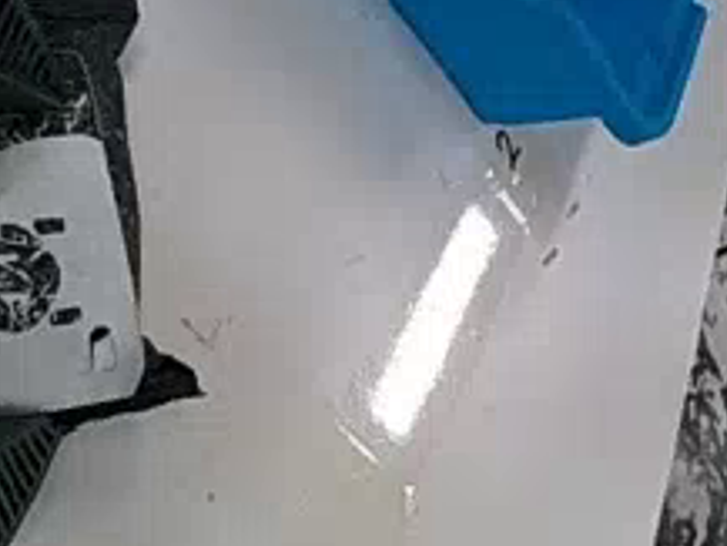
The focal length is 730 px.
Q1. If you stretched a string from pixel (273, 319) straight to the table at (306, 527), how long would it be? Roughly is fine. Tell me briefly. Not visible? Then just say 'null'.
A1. ~67 mm

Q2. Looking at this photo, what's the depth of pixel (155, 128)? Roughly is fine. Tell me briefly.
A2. The camera is 219 mm from pixel (155, 128).

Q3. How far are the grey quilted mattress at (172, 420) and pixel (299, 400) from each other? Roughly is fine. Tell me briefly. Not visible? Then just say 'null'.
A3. null

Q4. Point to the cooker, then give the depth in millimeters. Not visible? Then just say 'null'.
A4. null

